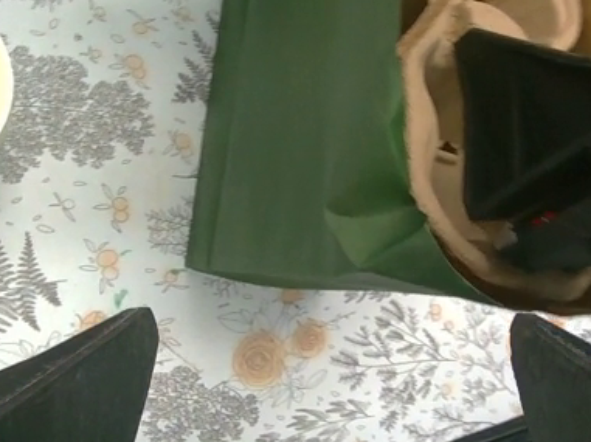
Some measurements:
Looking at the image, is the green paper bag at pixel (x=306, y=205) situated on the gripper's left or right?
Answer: left
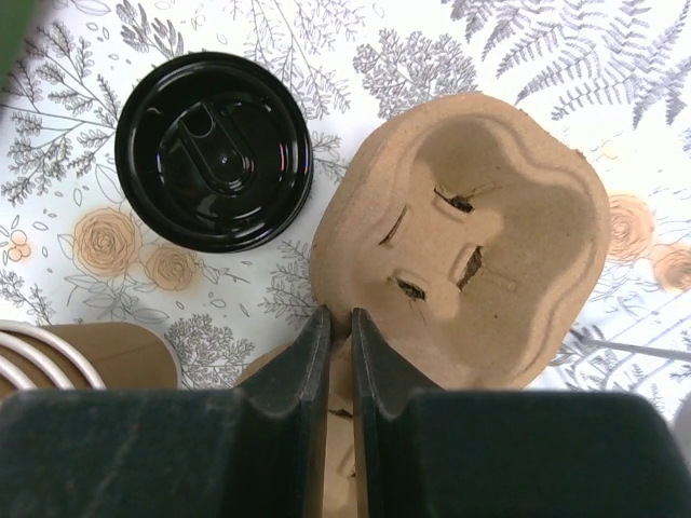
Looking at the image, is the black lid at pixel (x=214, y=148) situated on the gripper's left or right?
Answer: left
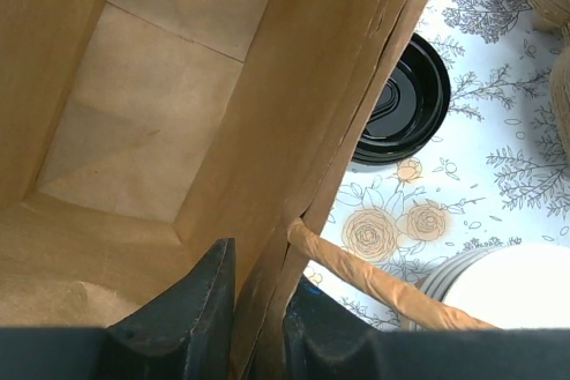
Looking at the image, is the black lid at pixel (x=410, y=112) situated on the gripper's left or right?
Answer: right
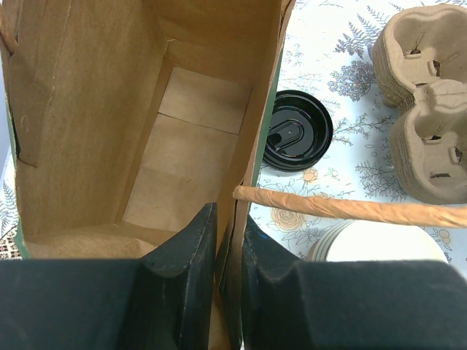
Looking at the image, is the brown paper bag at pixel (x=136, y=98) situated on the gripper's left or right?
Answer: left
